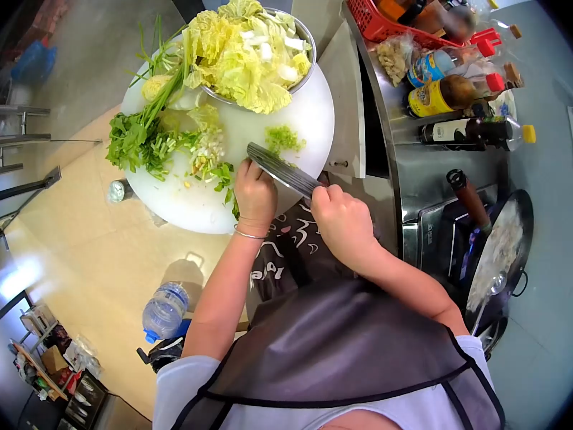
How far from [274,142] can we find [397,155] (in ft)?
0.874

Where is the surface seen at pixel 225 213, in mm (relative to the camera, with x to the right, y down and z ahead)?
(-110, -4, 388)

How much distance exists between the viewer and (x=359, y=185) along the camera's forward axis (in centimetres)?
72.2

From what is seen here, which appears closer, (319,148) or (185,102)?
(185,102)

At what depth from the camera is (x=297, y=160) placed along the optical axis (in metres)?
0.376

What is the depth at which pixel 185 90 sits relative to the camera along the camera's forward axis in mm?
270

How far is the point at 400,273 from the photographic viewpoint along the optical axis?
273 mm

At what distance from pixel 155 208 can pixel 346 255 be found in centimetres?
34.7

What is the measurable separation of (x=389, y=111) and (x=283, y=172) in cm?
29.5

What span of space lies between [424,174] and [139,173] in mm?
608

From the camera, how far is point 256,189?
311mm

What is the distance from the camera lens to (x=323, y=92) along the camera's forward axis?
0.352 metres

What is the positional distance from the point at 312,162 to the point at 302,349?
0.298 m

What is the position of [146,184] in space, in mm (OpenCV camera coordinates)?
(-264, -59, 354)

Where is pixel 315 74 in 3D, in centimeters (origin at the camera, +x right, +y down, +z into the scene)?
(5.5, -26.0, 34.5)

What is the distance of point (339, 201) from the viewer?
0.883ft

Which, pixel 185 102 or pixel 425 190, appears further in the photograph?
pixel 425 190

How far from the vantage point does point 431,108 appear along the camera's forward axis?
1.066 ft

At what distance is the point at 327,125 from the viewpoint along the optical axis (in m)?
0.369

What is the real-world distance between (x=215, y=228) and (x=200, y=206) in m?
0.050
